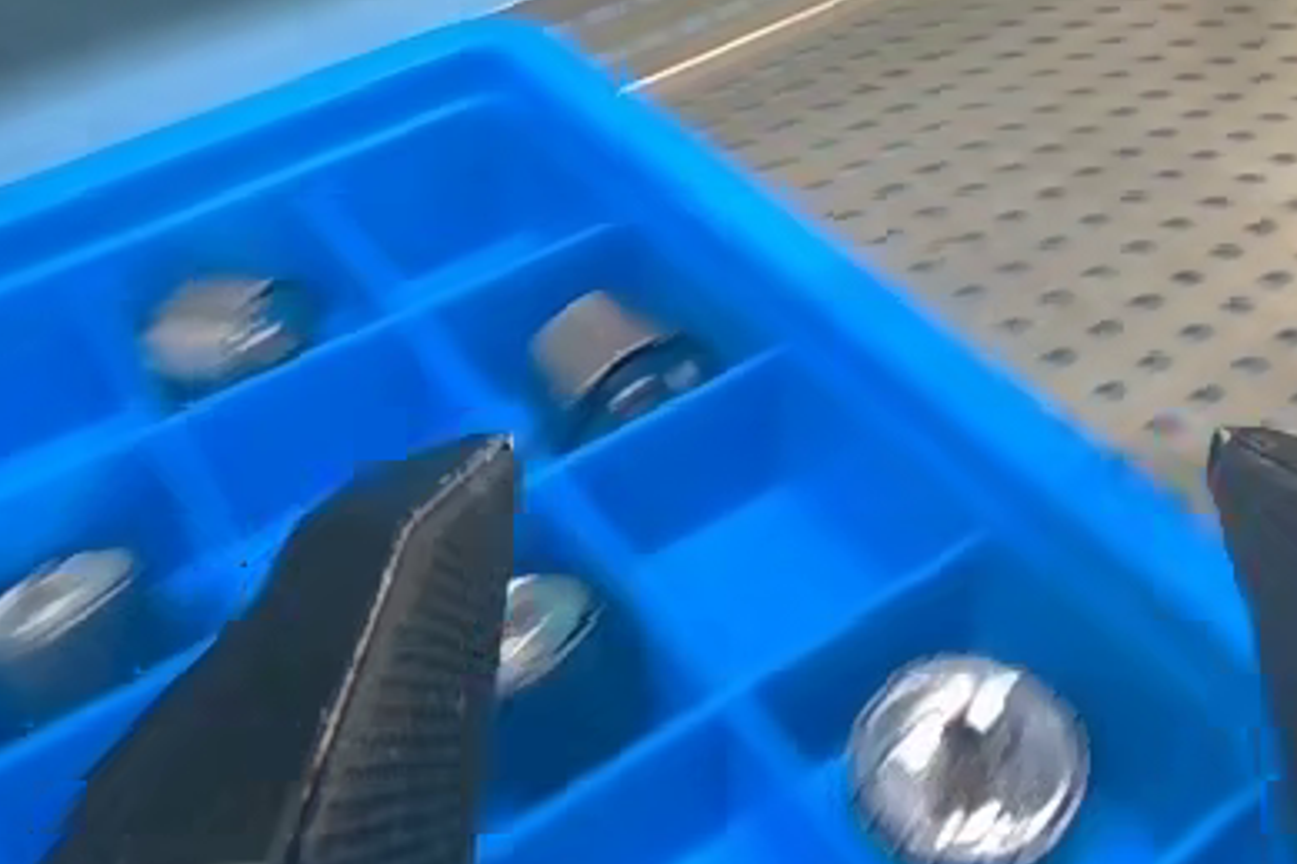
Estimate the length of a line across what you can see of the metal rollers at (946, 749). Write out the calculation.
True size ~ 3.3 cm
Edge pixels: (881, 691), (1055, 847)
Apparent size = sqrt((1055 - 881)**2 + (847 - 691)**2) = 234 px
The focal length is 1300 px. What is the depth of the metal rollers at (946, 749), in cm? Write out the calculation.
Distance from the camera = focal length * true size / apparent size = 1300 * 3.3 / 234 = 18.3 cm
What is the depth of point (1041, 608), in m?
0.20
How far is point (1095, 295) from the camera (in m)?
0.31
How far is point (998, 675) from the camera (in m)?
0.20
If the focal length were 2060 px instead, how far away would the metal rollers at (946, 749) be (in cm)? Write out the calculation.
Distance from the camera = focal length * true size / apparent size = 2060 * 3.3 / 234 = 29.1 cm
